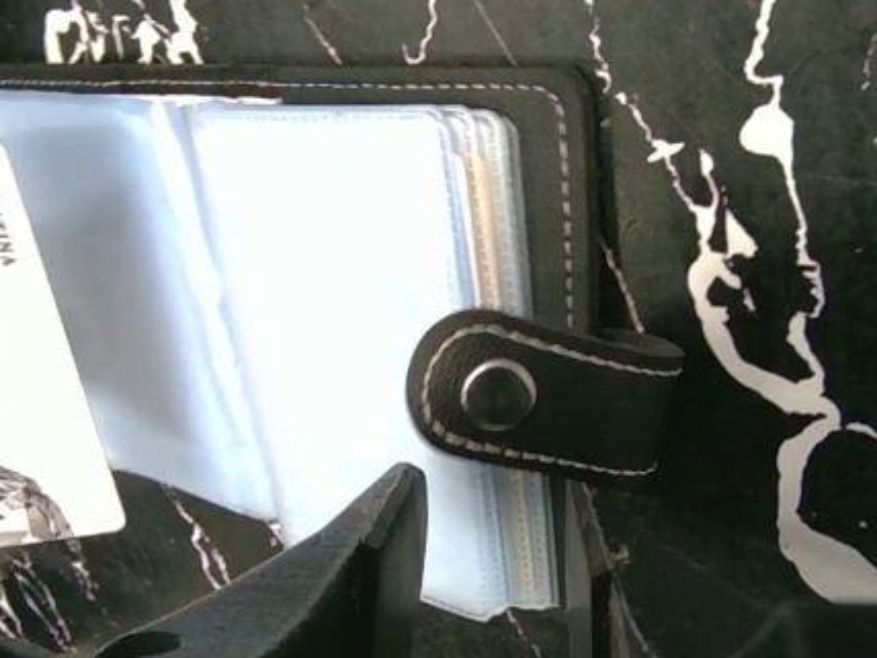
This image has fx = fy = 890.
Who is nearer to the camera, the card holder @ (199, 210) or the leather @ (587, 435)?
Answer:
the leather
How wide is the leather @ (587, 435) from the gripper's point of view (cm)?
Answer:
2.2 centimeters
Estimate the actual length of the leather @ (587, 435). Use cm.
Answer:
3.9 centimeters
